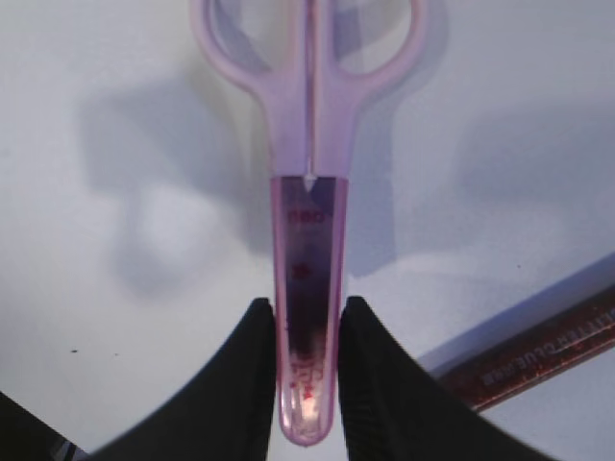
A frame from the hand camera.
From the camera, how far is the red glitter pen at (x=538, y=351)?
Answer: 15 cm.
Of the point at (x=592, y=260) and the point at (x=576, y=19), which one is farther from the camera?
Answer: The point at (x=592, y=260).
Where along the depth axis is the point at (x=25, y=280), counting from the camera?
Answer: 15 cm.
